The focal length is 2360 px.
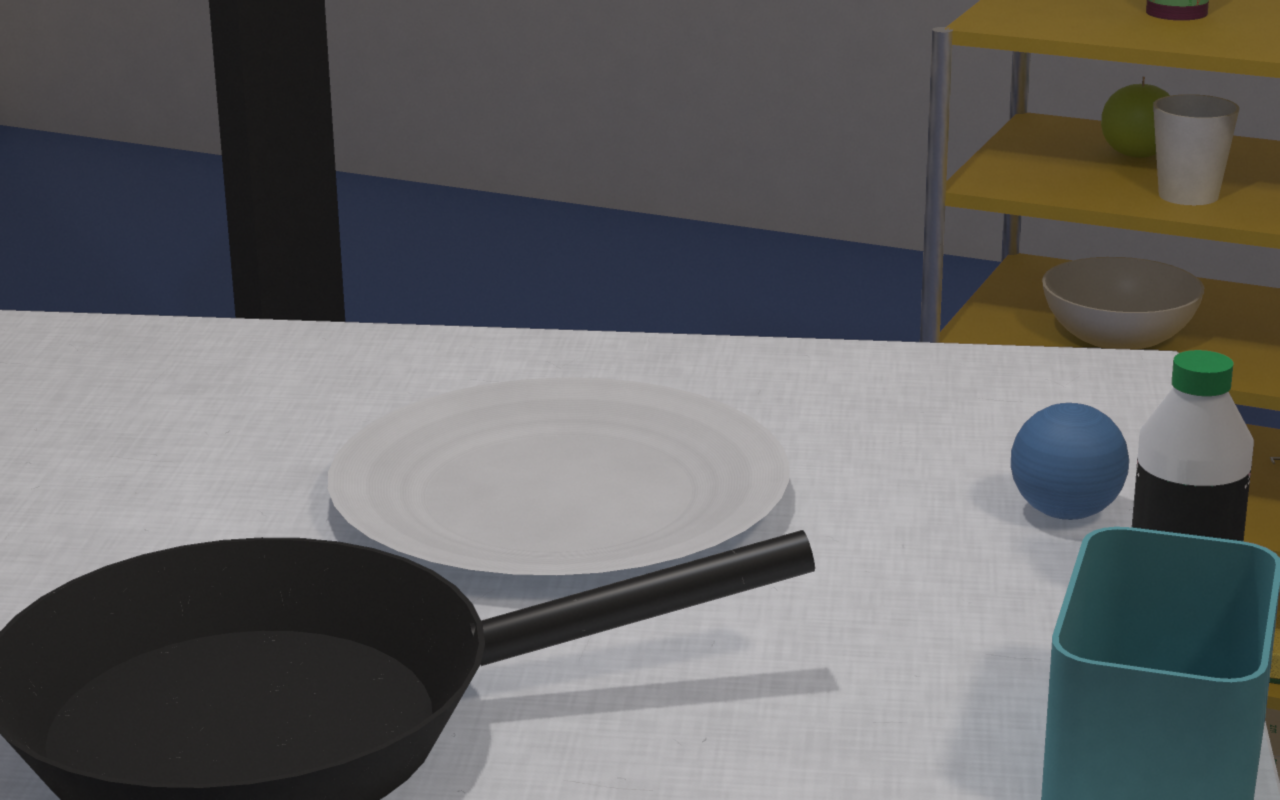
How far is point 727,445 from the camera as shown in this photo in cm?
142.0

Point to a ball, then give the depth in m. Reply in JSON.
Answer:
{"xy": [1069, 461], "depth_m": 1.314}

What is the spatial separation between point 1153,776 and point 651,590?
26.0 centimetres

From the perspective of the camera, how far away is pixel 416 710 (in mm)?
1159

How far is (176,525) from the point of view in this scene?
1358 mm

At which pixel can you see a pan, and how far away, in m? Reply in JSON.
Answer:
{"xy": [288, 664], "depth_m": 1.202}

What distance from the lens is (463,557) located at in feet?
4.214

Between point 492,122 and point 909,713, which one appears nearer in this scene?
point 909,713

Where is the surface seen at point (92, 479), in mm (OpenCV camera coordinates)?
(-328, 48, 1415)

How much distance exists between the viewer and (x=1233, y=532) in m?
1.218

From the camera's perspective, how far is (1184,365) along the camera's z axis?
1.200 meters

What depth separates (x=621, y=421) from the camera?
146.3 centimetres

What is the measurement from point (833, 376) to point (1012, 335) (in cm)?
106.5

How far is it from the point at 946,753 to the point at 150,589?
0.417m

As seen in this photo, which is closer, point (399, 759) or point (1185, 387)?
point (399, 759)

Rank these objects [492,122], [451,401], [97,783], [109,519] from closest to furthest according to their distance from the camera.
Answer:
[97,783]
[109,519]
[451,401]
[492,122]

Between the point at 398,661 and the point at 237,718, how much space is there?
3.60 inches

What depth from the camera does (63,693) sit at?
117.1 cm

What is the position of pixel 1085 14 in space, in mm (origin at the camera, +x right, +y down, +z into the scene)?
(465, -402, 2466)
